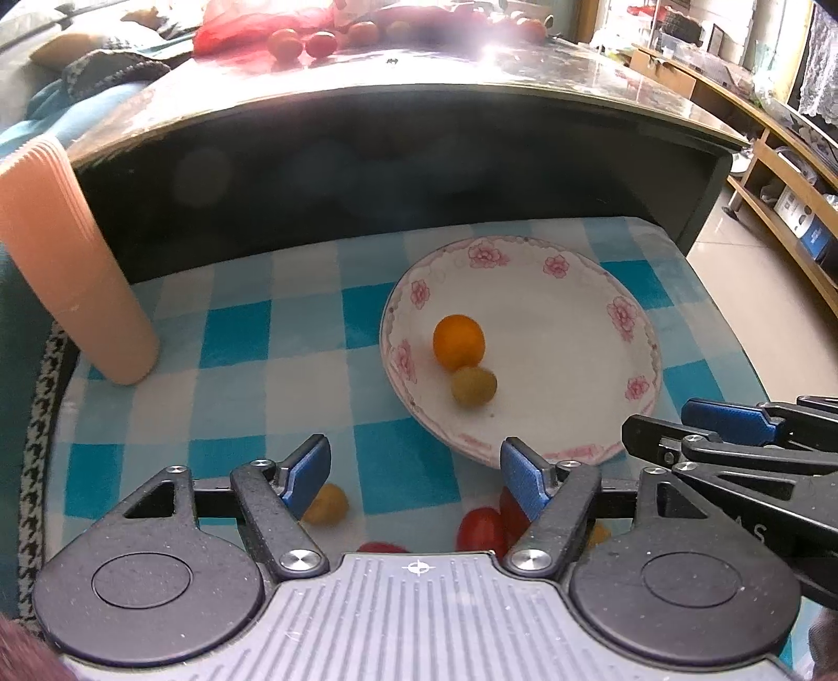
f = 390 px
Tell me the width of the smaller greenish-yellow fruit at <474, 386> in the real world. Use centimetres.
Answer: Just about 3 centimetres.
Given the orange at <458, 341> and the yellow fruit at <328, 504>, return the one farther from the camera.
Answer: The orange is farther.
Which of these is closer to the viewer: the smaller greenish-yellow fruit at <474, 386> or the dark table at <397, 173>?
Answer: That would be the smaller greenish-yellow fruit.
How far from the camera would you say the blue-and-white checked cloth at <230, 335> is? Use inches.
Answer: About 11 inches from the camera.
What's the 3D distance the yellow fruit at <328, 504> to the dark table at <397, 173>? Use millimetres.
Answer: Somewhere around 231 millimetres.
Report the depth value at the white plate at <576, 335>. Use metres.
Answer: About 0.27 metres.
